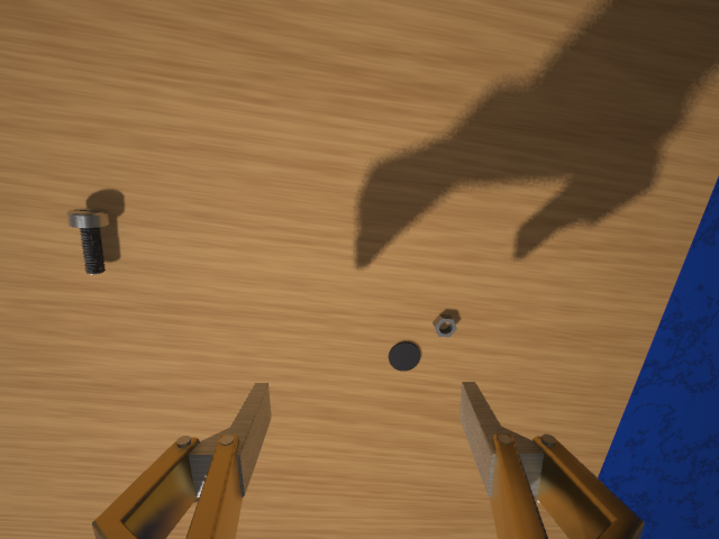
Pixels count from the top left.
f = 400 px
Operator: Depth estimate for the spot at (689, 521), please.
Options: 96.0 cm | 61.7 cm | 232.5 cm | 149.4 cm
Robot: 149.4 cm
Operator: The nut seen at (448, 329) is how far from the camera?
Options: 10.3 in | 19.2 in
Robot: 10.3 in
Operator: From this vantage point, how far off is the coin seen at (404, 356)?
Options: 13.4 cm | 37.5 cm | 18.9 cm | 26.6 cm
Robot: 26.6 cm
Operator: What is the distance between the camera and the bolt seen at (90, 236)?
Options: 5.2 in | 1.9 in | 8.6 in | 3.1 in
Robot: 8.6 in
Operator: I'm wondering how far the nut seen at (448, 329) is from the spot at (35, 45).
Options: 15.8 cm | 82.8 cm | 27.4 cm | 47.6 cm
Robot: 27.4 cm
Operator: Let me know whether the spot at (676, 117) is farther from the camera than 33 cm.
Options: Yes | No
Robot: No
